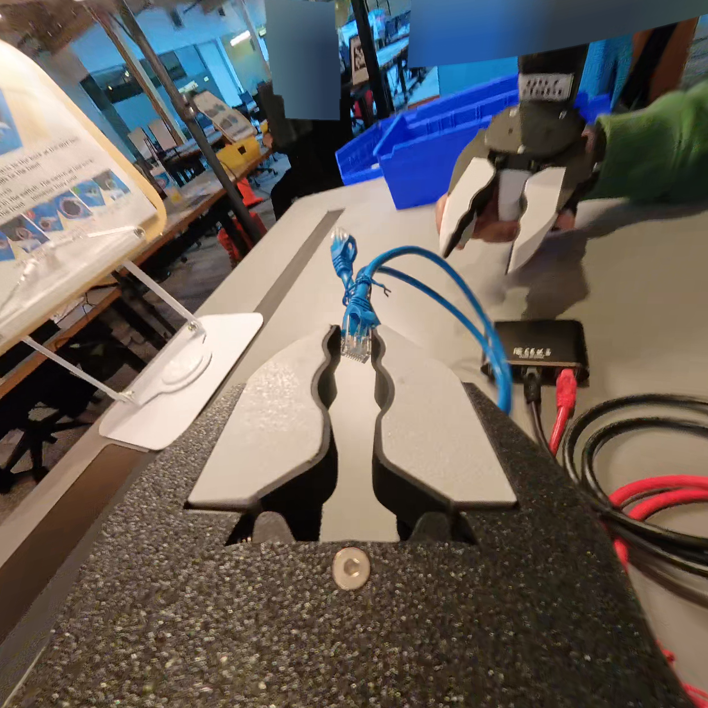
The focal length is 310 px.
So how far away from us is the sign stand at (173, 381) in this picture?

422 mm.

So how far away from us is the worktop at (648, 263) in this picture?

302 mm.

So how far away from us is the black switch at (541, 350) in this picture?

253 mm.

So how far away from us is the spot at (22, 268) in this picture?

332 mm.

So how far away from us is the spot at (182, 341) in this picture?

495 mm.

So how far away from us is the spot at (257, 582) in this picture?

48 mm.

does the spot at (208, 96) exceed 1000 mm in distance from the camera
Yes or no?

Yes.

Please tell me the depth of the spot at (384, 550) as seen from the camera.

52 mm.

